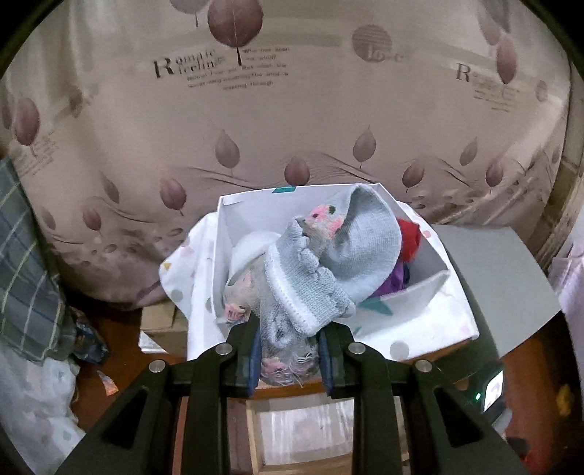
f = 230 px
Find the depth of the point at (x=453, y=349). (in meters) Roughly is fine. The range from the camera to the point at (x=453, y=349) is 0.27 m.
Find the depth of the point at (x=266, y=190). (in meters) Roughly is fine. The range from the camera to the point at (x=266, y=190) is 0.36 m.
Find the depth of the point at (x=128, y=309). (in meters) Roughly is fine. The range from the camera to the point at (x=128, y=309) is 0.62 m.
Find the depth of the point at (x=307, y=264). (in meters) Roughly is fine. The range from the camera to the point at (x=307, y=264) is 0.09 m.
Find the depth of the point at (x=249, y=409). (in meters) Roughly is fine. The range from the camera to the point at (x=249, y=409) is 0.33 m.
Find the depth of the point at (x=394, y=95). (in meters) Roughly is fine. The range from the camera to the point at (x=394, y=95) is 0.32 m.
